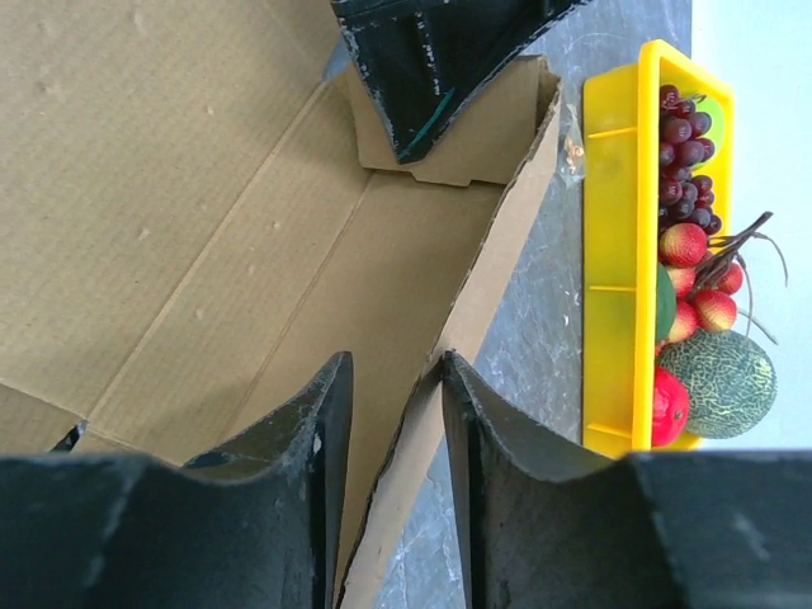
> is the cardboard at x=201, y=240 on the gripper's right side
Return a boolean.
false
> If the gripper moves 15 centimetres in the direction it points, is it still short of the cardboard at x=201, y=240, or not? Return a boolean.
false
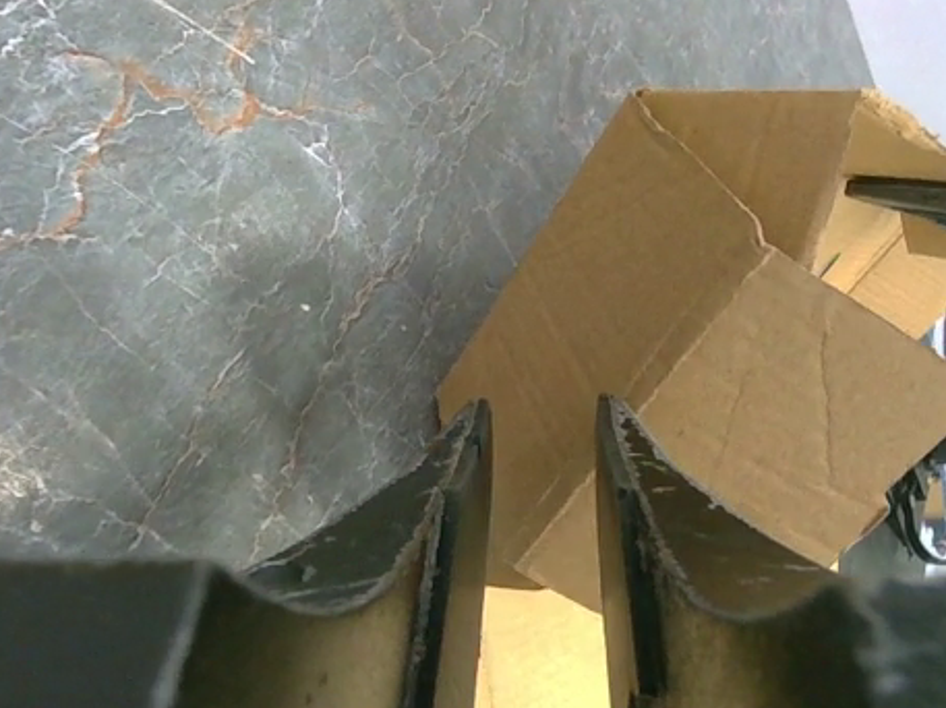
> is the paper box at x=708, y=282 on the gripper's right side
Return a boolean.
true
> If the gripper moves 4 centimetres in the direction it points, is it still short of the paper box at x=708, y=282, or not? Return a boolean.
false
